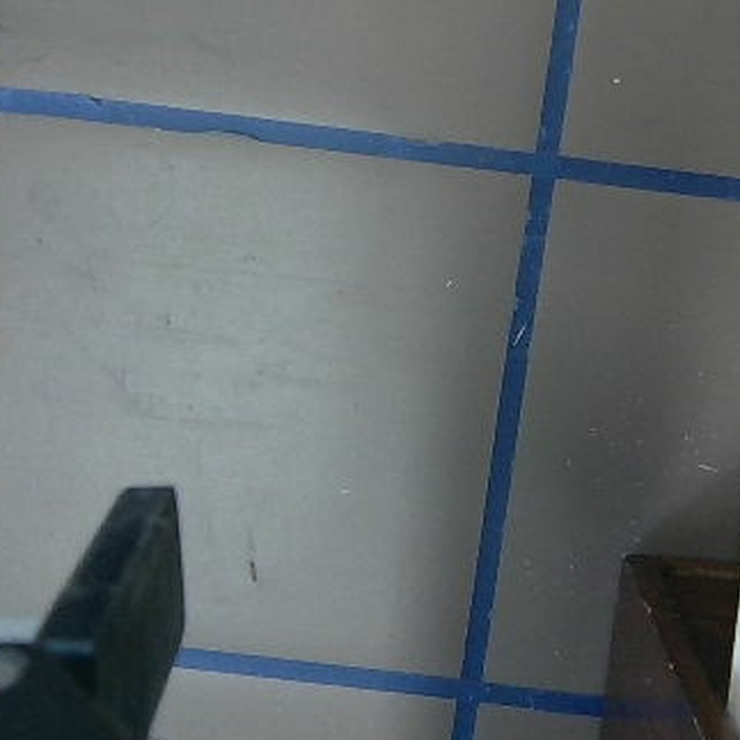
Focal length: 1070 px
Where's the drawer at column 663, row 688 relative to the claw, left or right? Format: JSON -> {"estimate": "right"}
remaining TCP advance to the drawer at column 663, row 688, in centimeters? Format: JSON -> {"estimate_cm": 19.6}
